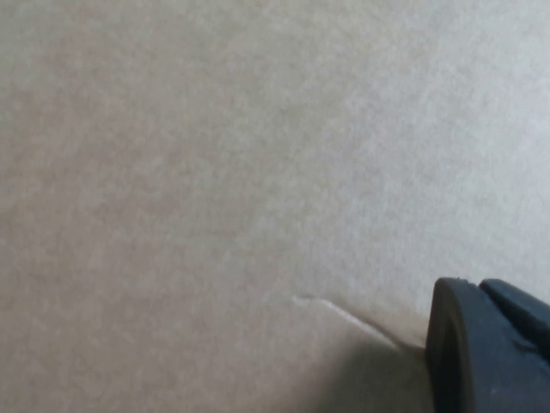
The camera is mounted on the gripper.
When you look at this picture and think about how far things are from the camera, which would you say is nearer, the surface at (322, 311) or the surface at (492, 180)?
Answer: the surface at (322, 311)
distance camera the surface at (379, 164)
No need to be exact.
Answer: 177 mm
Depth of the surface at (531, 322) from the viewer? No need to be exact.
Answer: 96 mm
The surface at (485, 194) — depth? No need to be exact.
Answer: 178 mm
What depth does the camera see the surface at (400, 264) at? No need to be exact.
Answer: 165 mm
